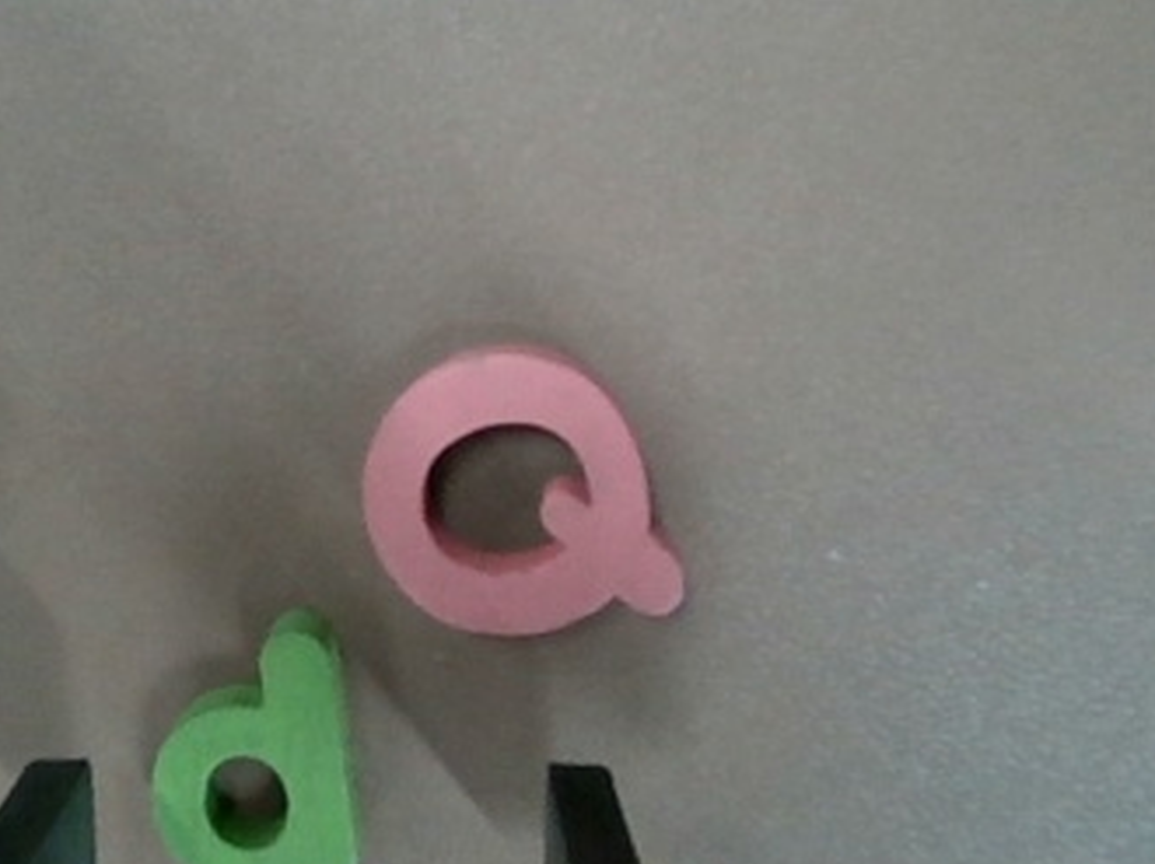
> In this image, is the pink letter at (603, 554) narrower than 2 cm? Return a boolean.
false
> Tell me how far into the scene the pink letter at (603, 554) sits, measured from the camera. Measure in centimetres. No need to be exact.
15 cm
